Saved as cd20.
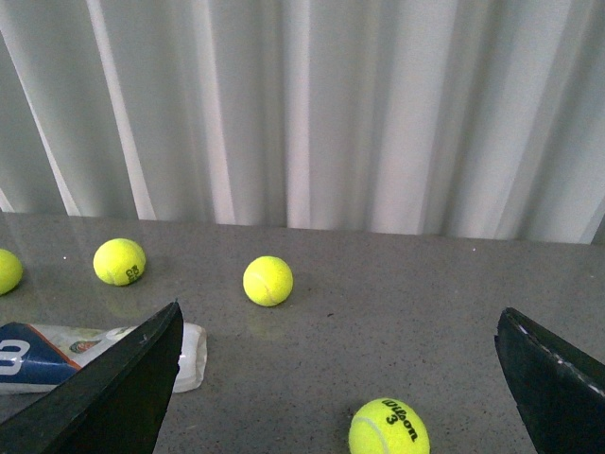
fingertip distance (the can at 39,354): 378 mm
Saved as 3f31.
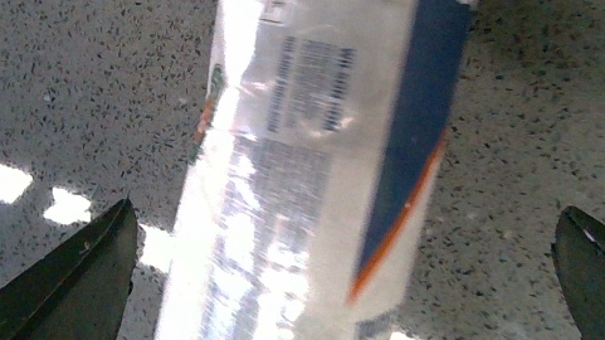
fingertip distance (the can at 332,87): 26 mm
